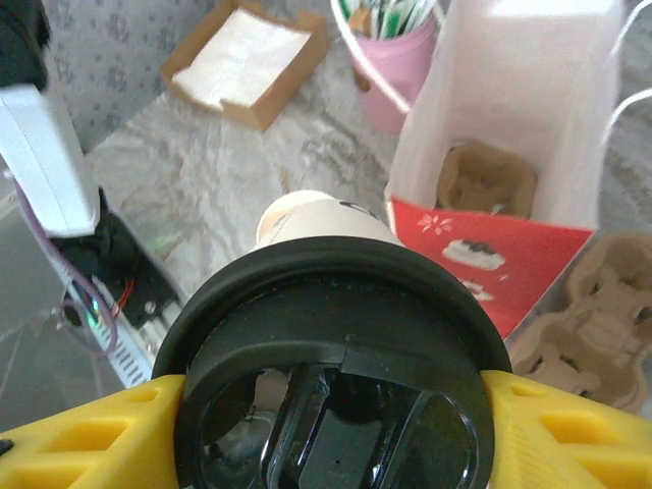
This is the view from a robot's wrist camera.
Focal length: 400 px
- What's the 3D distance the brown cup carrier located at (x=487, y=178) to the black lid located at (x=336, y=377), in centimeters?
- 47.1 cm.
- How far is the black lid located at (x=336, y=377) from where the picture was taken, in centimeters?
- 7.6 cm.
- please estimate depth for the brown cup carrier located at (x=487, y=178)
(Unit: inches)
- 19.3 in.
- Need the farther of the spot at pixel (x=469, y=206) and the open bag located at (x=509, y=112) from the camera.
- The spot at pixel (x=469, y=206).
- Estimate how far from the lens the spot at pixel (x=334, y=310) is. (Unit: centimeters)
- 7.7 cm.
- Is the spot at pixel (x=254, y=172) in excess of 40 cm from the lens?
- Yes.
